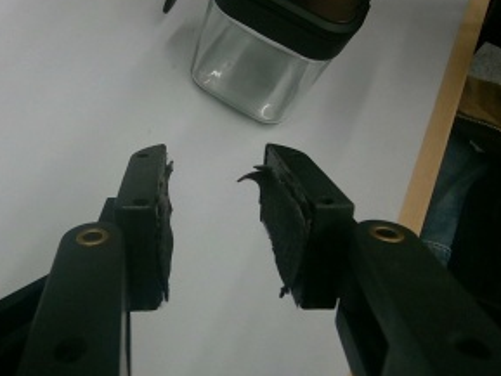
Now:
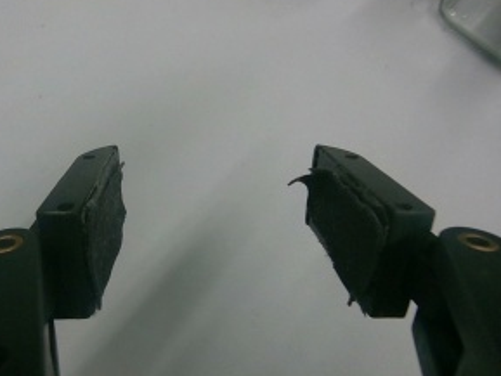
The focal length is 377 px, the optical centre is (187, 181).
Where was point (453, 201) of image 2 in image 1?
[200, 243]
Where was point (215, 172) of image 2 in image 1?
out of view
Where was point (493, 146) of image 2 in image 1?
[238, 185]
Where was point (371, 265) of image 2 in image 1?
on the gripper
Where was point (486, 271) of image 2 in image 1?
on the gripper
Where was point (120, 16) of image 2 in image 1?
out of view
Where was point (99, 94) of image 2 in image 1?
out of view
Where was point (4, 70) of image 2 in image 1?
out of view
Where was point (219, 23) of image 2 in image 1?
out of view
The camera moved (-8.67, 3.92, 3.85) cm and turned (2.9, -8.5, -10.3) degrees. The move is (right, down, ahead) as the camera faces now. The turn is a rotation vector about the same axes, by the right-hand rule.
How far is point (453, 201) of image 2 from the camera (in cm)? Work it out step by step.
In image 1: (200, 243)
Lens distortion: small
With the camera's turn undone = (200, 243) rotated by (-2.9, 8.5, 10.3) degrees = (243, 270)
Shift in x = 243 - 453 = -210 px
Pixels from centre = 243 - 187 = 56 px
Depth = (focal length * move right - pixels from centre * move ahead) / shift = (377 * (-8.67) - 56 * 3.85) / (-210) = (-3268.59 - 215.6) / (-210) = -3484.19 / (-210) = 16.6 cm
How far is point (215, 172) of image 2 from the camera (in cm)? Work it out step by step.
In image 1: out of view, so can't triangulate
Estimated depth ~ 15.5 cm
